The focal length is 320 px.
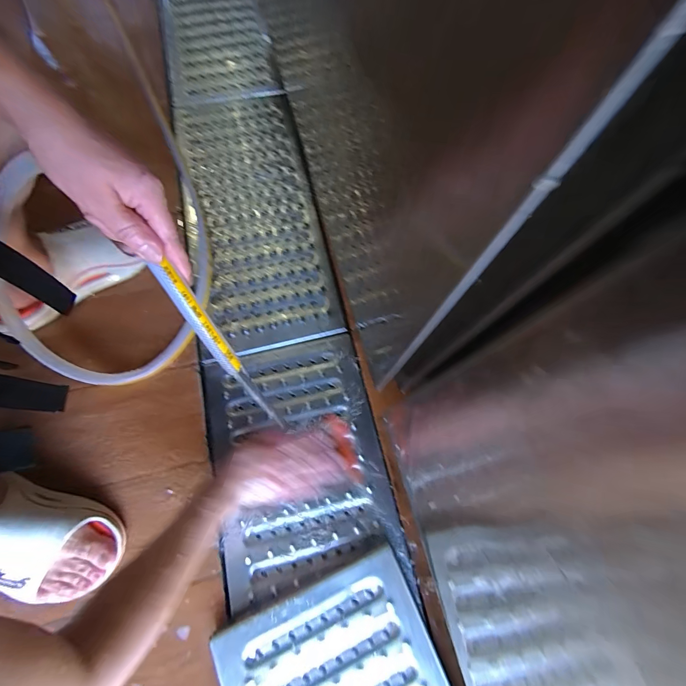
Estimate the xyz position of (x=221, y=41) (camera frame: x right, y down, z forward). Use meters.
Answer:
(-0.276, -0.685, 0.735)

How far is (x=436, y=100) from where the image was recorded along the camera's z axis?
93.4 cm

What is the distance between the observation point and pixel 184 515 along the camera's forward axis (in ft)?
1.20

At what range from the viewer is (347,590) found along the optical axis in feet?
1.35

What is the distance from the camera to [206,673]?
1.329 ft

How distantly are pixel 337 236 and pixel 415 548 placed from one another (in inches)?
20.57

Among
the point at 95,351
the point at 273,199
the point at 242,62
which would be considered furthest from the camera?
the point at 242,62

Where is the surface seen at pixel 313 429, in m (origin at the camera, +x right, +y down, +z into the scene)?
(-0.045, 0.130, 0.484)

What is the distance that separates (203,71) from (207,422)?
757 mm

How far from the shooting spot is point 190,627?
1.368 feet

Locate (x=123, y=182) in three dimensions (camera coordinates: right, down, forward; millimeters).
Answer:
(-160, -117, 236)

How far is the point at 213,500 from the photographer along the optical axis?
0.40 meters

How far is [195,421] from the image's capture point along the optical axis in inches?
19.47

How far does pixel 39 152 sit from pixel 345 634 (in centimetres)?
55.9

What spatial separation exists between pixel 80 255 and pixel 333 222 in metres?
0.41

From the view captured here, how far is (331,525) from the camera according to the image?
46.1cm

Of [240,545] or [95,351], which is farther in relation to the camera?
[95,351]

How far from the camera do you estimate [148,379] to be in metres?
0.51

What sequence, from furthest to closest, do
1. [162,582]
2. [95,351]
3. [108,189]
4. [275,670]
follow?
[95,351]
[275,670]
[162,582]
[108,189]

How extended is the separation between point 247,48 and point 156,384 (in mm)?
765

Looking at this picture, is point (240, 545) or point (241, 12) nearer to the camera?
point (240, 545)

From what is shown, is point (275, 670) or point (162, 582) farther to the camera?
point (275, 670)

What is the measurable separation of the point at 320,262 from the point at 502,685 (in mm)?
637
